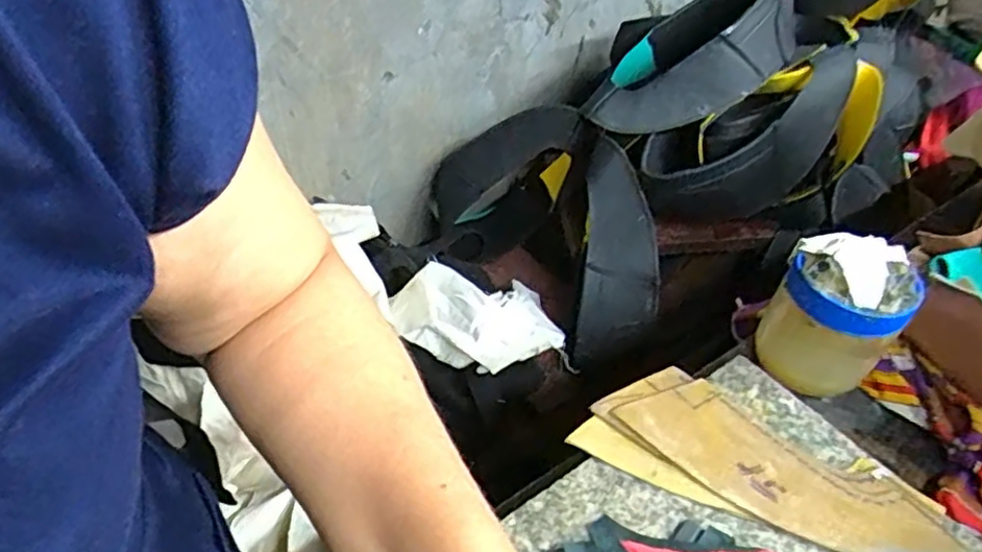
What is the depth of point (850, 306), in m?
0.419
